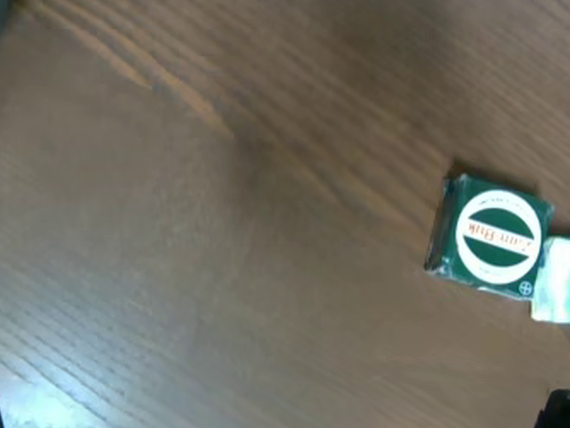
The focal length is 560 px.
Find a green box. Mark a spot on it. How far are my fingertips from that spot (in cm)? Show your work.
Where the fingertips would meet: pixel (260, 424), depth ~ 9.5 cm
Green box: pixel (490, 229), depth ~ 33.0 cm
Forward = object depth - fingertip depth = 33.0 - 9.5 = 23.5 cm
Right of the fingertips ~ 13.5 cm
Down from the fingertips ~ -3.3 cm
Straight-line distance = sqrt(forward**2 + right**2 + down**2) = sqrt(23.5**2 + 13.5**2 + (-3.3)**2) = 27.3 cm
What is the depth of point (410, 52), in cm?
36.1
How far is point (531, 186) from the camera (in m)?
0.366
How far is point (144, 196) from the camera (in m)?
0.327
